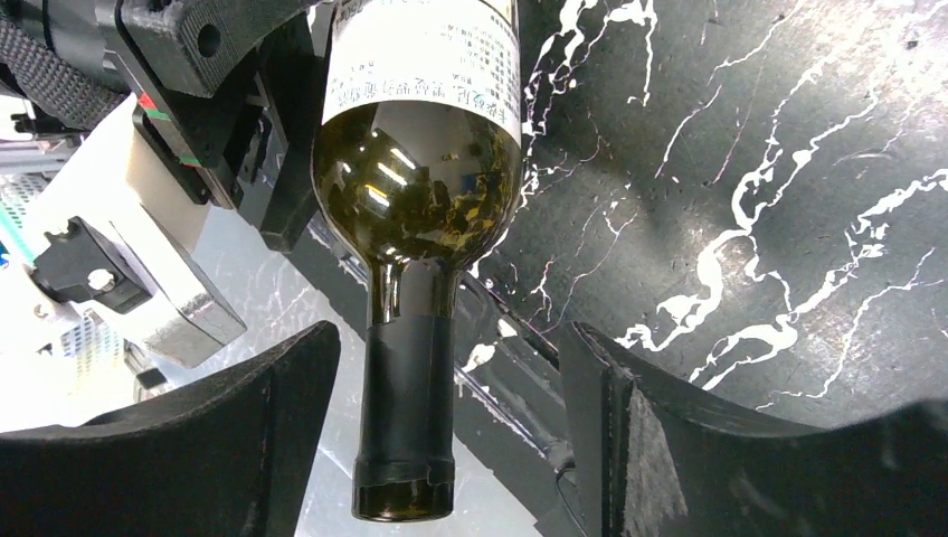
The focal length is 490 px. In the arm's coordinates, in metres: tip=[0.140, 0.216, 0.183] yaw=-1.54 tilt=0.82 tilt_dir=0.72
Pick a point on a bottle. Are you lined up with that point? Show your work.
Bottle: at (416, 150)
Spot straight below the gripper: (449, 330)
Error right in the picture: about -0.011 m
Error up in the picture: about 0.053 m
Picture right, in the arm's axes = (cos(yaw), sin(yaw)) = (cos(-1.54), sin(-1.54)) = (0.031, -1.000)
Picture up, in the arm's axes = (-sin(yaw), cos(yaw)) = (1.000, 0.031)
Move = error right * picture right + error up * picture up = -0.011 * (0.031, -1.000) + 0.053 * (1.000, 0.031) = (0.053, 0.013) m
New position = tip + move = (0.140, 0.216) + (0.053, 0.013) = (0.193, 0.229) m
Distance to move = sqrt(0.053^2 + 0.013^2) = 0.055 m
Lined up (within 0.02 m)? 0.055 >= 0.02, so no
